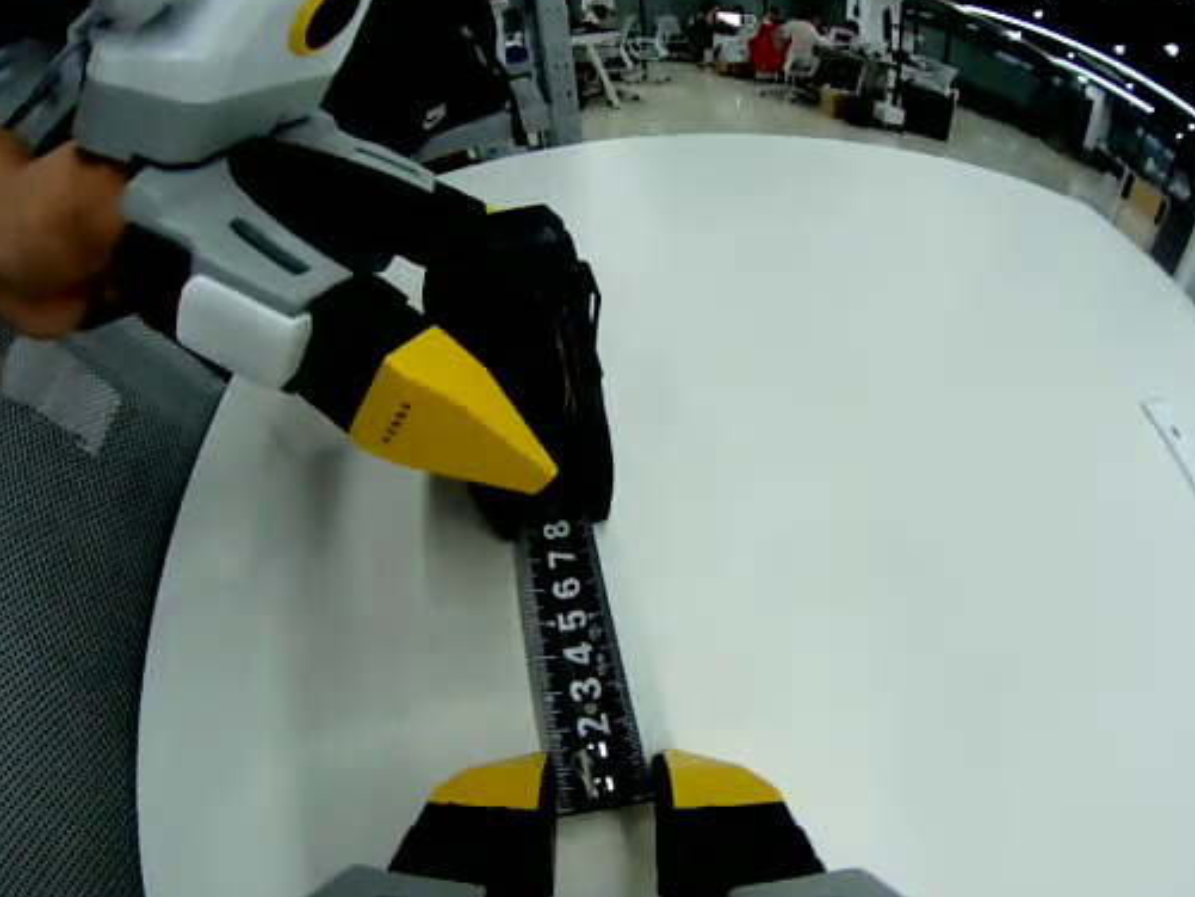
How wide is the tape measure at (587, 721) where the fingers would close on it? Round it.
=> about 1 in
